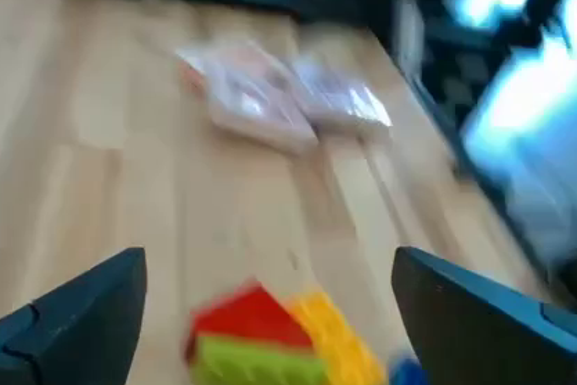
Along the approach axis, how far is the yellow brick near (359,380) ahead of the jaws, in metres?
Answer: 0.086 m
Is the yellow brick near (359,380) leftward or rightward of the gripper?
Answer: right
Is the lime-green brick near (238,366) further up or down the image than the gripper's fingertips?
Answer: down
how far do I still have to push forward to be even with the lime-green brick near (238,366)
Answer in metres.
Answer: 0.076 m
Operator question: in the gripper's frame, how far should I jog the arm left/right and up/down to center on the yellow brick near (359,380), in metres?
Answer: right by 0.052 m, then down by 0.114 m
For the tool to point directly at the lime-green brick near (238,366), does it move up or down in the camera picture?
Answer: down
